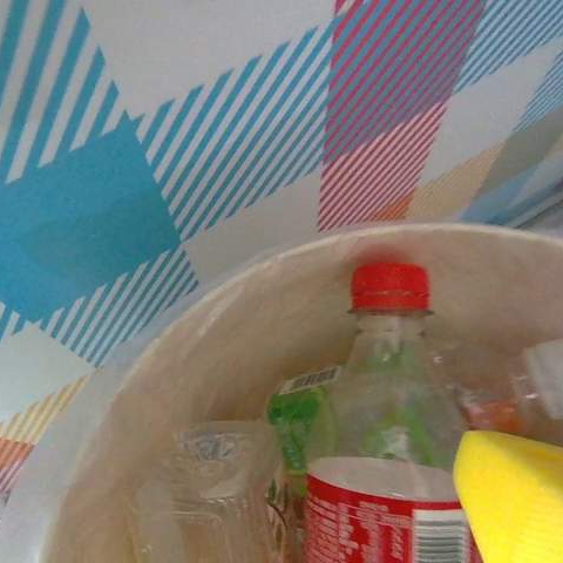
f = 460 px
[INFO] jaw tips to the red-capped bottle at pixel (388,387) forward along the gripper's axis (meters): 0.074
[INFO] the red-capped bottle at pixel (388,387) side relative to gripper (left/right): right
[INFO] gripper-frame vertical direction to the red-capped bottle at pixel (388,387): down
